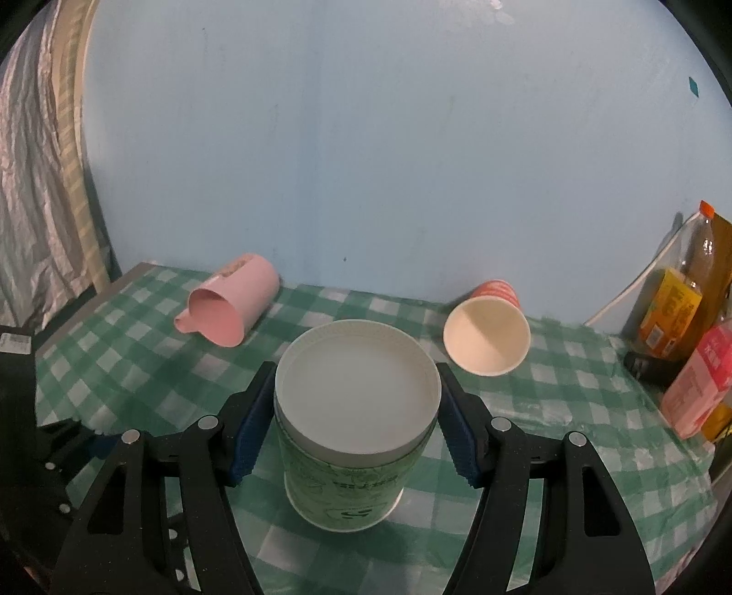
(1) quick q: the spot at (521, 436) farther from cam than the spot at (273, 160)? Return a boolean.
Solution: false
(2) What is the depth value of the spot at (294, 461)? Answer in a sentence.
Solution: The spot at (294, 461) has a depth from the camera of 9 centimeters.
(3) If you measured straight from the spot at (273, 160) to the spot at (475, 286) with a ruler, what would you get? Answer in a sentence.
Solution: Measured in 3D, the distance from the spot at (273, 160) to the spot at (475, 286) is 30 centimeters.
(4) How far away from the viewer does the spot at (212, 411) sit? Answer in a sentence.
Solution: From the look of it, the spot at (212, 411) is 21 centimeters from the camera.
